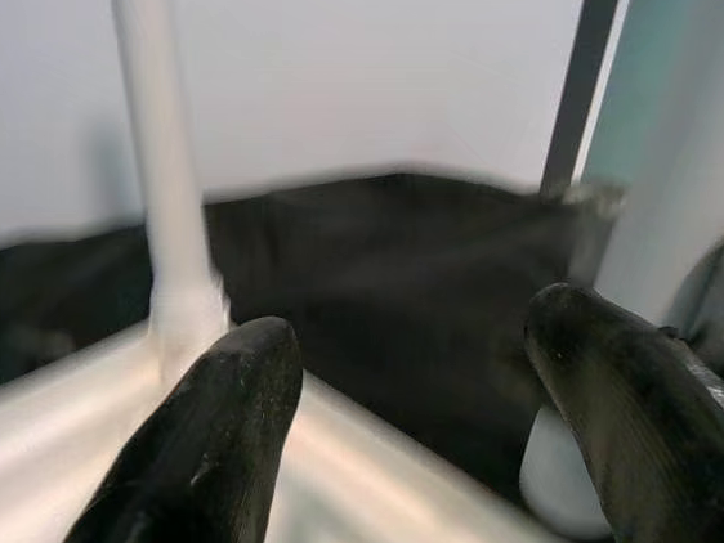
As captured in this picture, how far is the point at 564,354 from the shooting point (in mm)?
89

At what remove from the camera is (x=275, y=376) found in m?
0.084

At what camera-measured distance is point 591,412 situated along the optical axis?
0.256 feet

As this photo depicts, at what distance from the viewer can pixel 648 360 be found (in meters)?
0.069

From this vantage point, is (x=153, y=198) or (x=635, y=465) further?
(x=153, y=198)

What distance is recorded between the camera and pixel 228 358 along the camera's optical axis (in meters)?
0.077

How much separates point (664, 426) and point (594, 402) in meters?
0.014

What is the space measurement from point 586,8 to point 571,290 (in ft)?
2.710

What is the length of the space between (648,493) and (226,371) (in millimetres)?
57

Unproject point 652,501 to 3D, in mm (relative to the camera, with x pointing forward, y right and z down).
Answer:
(64, 36, 29)

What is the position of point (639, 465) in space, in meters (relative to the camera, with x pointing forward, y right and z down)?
(0.066, 0.036, 0.025)

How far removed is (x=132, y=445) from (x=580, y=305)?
73mm

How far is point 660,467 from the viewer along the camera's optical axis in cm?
6.3

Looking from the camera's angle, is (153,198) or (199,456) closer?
(199,456)

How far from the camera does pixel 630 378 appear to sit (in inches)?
2.73

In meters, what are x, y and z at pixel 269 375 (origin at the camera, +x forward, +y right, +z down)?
(0.081, -0.014, 0.016)

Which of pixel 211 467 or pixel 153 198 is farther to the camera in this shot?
pixel 153 198

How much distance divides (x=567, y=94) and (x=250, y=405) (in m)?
0.866

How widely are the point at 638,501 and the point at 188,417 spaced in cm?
5.8

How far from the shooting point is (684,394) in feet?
0.207

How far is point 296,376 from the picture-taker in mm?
99
